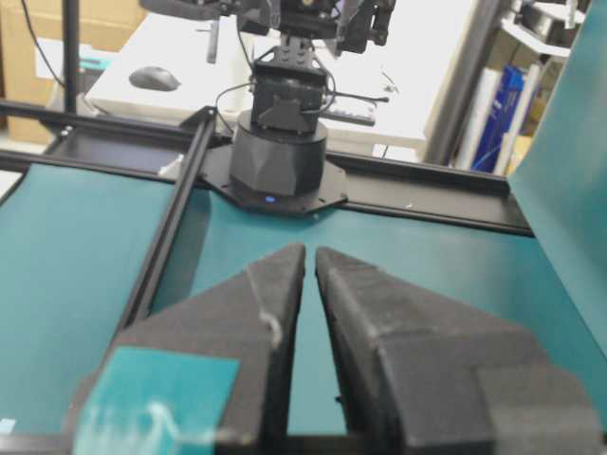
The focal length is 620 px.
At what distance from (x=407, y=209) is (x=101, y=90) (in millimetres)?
590

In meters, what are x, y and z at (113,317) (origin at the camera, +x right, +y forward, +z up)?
(-0.176, 0.581, -0.076)

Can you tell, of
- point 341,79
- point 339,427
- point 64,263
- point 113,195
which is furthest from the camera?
point 341,79

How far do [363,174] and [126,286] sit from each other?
0.473 m

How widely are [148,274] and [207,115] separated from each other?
0.420 m

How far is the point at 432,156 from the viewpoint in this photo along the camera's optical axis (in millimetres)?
1592

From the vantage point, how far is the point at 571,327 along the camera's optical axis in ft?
2.351

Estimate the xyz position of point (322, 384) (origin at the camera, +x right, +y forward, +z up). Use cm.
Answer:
(2.1, 55.9, -13.4)

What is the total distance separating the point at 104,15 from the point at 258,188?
65.35 inches

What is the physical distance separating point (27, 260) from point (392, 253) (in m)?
0.427

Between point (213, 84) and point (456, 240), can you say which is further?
point (213, 84)

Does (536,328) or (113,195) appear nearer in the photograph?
(536,328)

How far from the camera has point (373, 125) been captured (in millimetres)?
1204

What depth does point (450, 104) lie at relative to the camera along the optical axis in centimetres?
149.3

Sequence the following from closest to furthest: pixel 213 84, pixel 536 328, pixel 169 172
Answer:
1. pixel 536 328
2. pixel 169 172
3. pixel 213 84

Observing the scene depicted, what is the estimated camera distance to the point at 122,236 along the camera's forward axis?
27.62 inches

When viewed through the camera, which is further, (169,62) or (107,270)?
(169,62)

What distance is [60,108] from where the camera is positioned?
1.023m

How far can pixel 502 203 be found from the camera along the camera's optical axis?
98.5 cm

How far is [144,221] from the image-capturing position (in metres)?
0.739

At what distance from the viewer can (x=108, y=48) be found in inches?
86.87

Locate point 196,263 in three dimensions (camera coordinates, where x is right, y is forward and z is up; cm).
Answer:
(-11.4, 68.2, -3.1)

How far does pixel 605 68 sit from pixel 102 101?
78.4 cm
